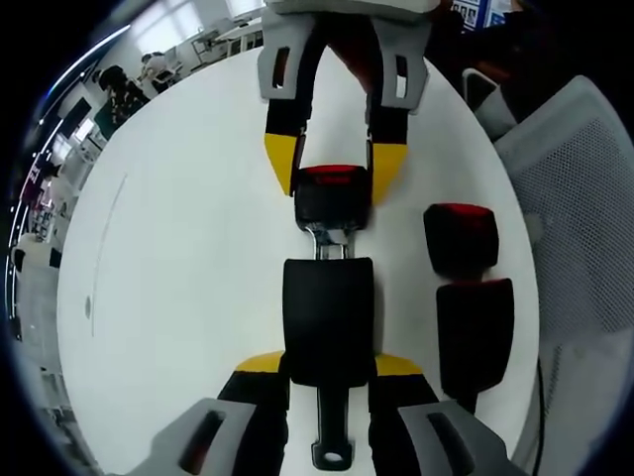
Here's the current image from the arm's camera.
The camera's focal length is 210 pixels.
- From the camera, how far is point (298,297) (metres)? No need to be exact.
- ~0.11 m
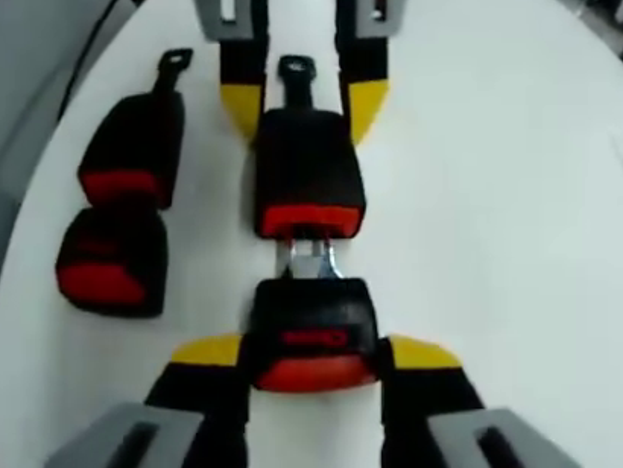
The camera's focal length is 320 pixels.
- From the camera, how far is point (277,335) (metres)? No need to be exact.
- ~0.12 m
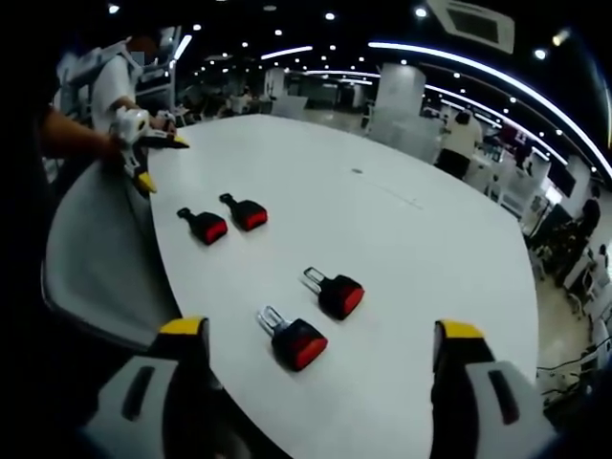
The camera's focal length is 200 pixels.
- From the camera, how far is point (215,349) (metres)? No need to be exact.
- ~0.19 m
